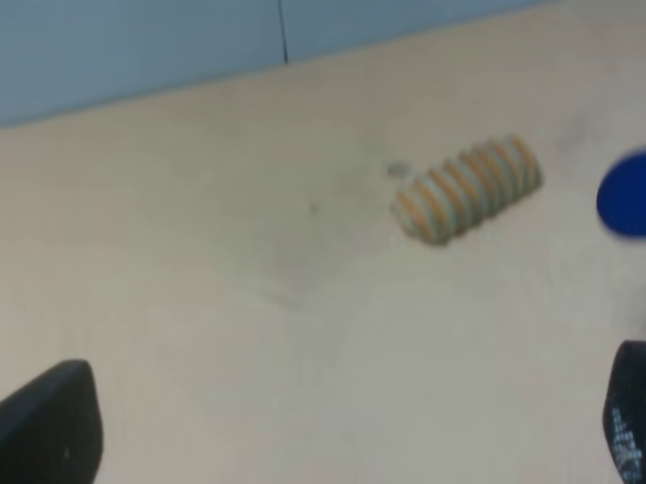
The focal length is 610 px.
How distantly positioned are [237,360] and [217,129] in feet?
0.78

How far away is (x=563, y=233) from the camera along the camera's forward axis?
1.873 feet

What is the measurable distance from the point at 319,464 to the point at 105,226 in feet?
0.95

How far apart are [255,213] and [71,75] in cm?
25.8

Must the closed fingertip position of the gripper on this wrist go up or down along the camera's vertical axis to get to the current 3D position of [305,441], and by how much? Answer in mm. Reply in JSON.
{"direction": "down", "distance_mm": 127}

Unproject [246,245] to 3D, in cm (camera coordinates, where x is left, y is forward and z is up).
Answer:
(7.6, 56.5, 0.0)

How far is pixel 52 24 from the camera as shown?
0.62m

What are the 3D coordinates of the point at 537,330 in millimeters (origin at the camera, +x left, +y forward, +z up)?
(-181, 533, -73)

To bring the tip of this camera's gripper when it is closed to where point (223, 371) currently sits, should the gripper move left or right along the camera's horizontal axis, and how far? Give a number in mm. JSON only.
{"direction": "left", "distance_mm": 92}

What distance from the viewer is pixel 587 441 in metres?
0.50

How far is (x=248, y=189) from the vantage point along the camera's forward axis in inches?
23.20

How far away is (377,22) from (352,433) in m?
0.44

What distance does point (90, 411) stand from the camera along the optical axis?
4.75 inches

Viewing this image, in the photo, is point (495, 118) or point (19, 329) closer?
point (19, 329)

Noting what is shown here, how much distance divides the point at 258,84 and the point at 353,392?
1.090 ft

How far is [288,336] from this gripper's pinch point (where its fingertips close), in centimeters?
41.1

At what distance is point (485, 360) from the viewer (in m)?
0.52

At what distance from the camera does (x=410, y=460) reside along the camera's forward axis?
489mm

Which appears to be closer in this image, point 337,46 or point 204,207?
point 204,207

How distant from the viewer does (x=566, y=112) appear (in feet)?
2.06

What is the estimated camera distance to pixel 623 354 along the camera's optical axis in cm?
11.6

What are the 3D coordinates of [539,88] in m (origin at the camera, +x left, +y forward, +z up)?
(-0.218, 0.639, 0.163)

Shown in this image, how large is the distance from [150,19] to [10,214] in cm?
24.0

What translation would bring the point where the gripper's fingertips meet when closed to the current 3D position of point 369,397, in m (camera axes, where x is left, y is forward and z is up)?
(-0.031, 0.386, -0.096)

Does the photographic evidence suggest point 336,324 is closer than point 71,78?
Yes
